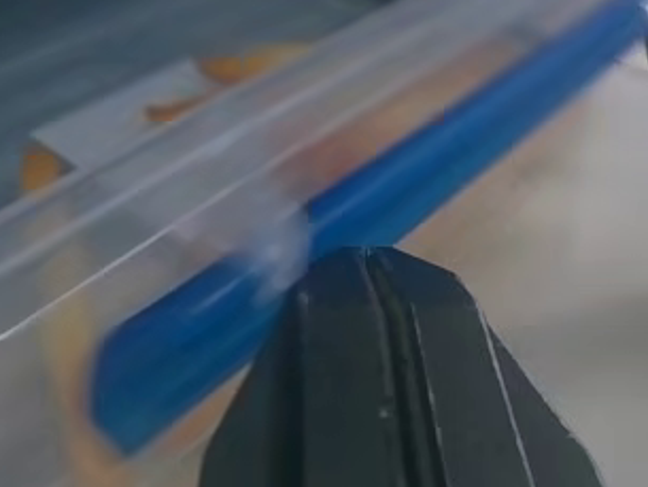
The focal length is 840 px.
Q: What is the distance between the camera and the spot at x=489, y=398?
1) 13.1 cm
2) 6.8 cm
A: 2) 6.8 cm
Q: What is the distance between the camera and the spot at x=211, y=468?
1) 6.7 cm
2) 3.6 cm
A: 1) 6.7 cm
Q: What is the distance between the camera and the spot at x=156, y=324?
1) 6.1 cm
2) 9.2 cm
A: 2) 9.2 cm
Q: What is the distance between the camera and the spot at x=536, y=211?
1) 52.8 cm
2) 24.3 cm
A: 2) 24.3 cm
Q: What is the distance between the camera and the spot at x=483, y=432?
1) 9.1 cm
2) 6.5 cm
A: 2) 6.5 cm
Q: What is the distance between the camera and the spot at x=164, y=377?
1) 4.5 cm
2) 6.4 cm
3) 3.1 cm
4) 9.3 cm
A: 4) 9.3 cm
